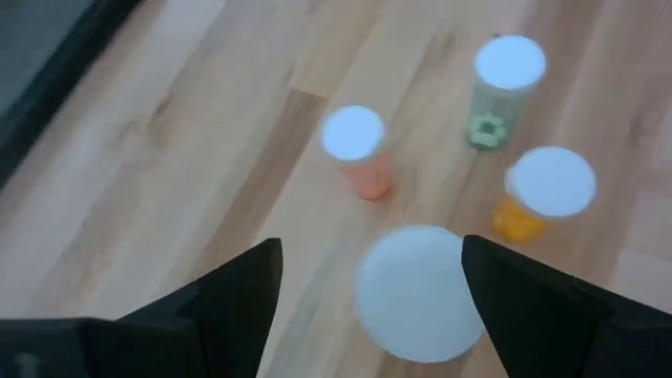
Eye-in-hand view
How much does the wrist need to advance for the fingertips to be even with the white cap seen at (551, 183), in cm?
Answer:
1.7 cm.
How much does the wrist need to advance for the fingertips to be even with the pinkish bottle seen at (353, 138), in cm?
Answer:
4.6 cm.
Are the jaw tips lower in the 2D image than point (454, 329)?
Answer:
No.
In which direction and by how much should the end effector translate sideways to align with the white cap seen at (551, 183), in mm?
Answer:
65 mm right, more or less.
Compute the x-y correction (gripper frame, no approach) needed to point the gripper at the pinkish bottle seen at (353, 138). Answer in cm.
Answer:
It's 0.4 cm left and 2.8 cm up.
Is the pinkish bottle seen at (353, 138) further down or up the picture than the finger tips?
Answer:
The pinkish bottle seen at (353, 138) is further up in the picture.
